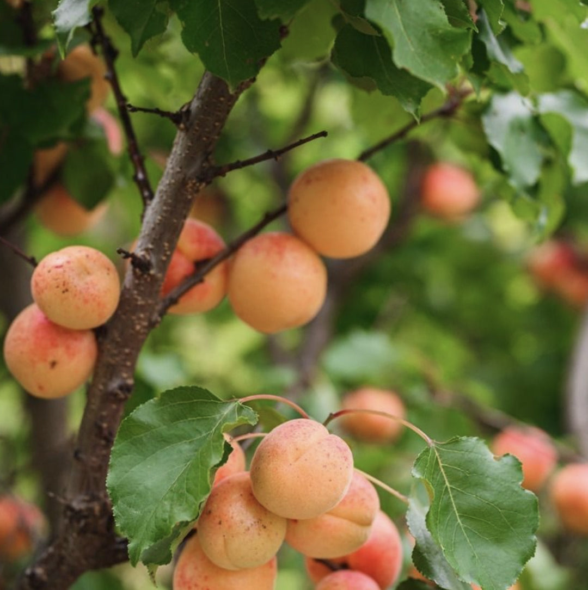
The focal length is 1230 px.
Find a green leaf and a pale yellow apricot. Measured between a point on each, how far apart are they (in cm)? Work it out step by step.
Green leaf: pixel (169, 466), depth ≈ 49.3 cm
Pale yellow apricot: pixel (276, 282), depth ≈ 57.4 cm
Difference in the image plane ≈ 8.6 cm
Depth difference = 57.4 − 49.3 = 8.1 cm
Straight-line distance = √(difference in the image plane² + depth difference²) = √(8.6² + 8.1²) = 11.8 cm
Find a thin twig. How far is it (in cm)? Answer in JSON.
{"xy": [121, 105], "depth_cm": 57.1}
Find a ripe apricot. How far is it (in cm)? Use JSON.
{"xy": [301, 469], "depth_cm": 49.5}
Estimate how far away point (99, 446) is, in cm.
55.5
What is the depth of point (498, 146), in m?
0.604
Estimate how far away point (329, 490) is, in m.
0.499
